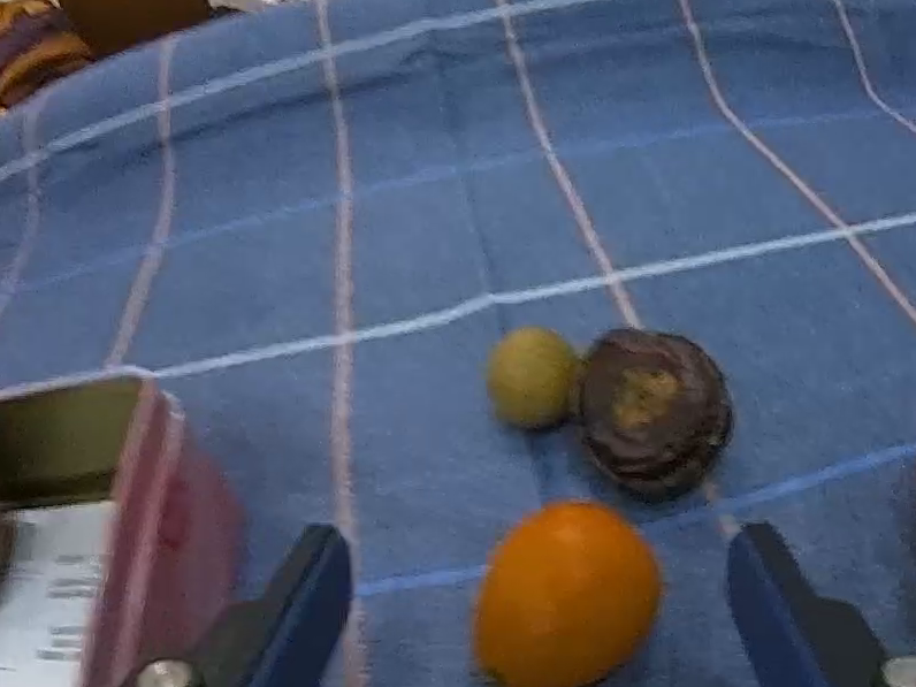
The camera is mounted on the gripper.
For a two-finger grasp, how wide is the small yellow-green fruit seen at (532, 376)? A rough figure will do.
approx. 1 inch
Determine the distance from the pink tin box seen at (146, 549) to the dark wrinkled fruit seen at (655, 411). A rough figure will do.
approx. 4 inches
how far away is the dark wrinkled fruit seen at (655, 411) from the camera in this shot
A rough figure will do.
approx. 6 inches
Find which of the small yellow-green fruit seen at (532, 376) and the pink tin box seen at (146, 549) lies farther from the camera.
the small yellow-green fruit
